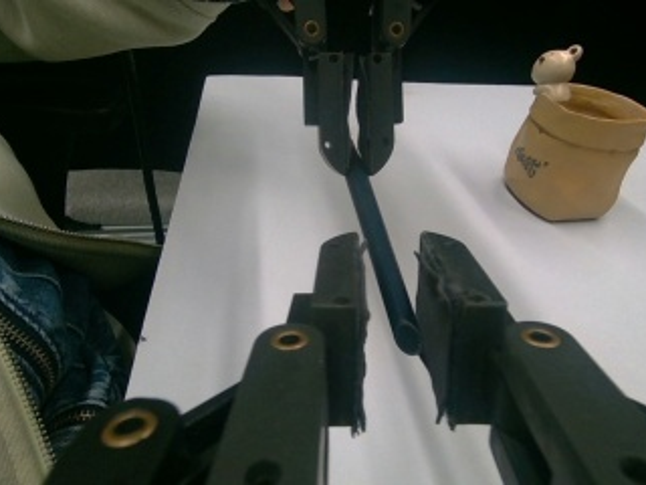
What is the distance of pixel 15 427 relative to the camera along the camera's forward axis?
177 mm

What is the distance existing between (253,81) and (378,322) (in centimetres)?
37.3

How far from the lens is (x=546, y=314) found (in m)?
0.229

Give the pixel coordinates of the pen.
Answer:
(380, 243)

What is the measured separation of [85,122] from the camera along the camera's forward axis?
1.304ft

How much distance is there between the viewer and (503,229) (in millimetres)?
293

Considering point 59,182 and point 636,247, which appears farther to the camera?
point 59,182

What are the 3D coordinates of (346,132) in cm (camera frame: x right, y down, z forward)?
(0.8, -3.7, 14.7)

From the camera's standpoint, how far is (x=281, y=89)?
48.8 centimetres

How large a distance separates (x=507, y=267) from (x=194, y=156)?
0.807 feet

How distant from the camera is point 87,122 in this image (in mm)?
398

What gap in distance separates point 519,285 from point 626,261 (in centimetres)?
8.7

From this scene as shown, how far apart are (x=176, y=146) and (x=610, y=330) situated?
4.069ft

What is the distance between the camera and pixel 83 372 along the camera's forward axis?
252mm

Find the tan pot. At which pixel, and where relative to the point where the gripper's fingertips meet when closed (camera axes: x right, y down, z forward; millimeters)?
[576, 152], offset (147, -65, 160)

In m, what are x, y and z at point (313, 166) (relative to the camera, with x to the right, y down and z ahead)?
(-0.007, -0.060, 0.350)

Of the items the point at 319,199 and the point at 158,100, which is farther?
the point at 158,100

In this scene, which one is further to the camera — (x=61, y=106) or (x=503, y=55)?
(x=503, y=55)

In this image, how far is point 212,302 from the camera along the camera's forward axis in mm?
228
